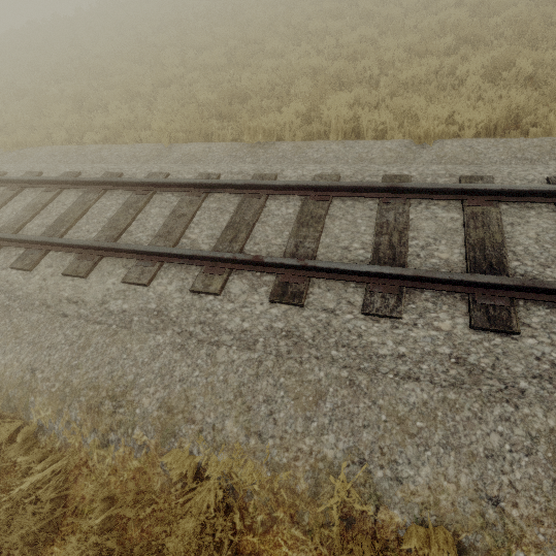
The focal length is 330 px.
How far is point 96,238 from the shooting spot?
17.6 ft

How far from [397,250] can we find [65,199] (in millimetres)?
6146

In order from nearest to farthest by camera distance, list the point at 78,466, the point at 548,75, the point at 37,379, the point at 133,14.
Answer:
1. the point at 78,466
2. the point at 37,379
3. the point at 548,75
4. the point at 133,14

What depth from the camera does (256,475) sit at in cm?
313

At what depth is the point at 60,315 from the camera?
474 centimetres

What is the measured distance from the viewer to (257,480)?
3066 millimetres

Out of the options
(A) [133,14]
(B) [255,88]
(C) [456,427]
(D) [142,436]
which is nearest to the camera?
(C) [456,427]

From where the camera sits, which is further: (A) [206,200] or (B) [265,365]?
(A) [206,200]

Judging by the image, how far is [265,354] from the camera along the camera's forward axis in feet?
12.2

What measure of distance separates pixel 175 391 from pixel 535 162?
19.3ft

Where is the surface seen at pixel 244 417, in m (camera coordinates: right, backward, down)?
(-0.31, -3.35, 1.37)

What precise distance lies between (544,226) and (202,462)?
181 inches

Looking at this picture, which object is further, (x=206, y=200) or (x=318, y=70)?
(x=318, y=70)

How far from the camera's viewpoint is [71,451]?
3889mm

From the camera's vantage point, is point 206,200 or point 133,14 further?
point 133,14

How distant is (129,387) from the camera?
12.6 feet

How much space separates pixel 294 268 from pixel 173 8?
2254 centimetres

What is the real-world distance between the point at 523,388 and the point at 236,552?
9.76 ft

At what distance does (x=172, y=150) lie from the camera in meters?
7.25

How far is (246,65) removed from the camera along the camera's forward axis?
1065 cm

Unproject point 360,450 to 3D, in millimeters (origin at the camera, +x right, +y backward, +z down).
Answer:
(739, -2946, 1516)

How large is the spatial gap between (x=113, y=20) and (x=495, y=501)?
24.8m

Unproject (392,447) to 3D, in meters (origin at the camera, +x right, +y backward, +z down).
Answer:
(1.01, -2.90, 1.47)
